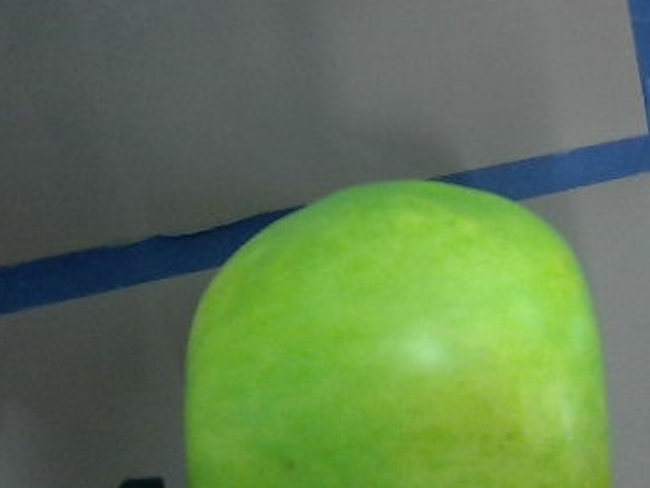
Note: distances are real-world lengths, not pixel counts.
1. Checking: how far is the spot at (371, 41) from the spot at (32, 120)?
3.1 inches
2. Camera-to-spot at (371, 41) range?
7.5 inches
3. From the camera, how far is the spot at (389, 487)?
4.6 inches
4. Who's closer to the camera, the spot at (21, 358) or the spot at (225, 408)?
the spot at (225, 408)
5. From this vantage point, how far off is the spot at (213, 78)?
7.2 inches
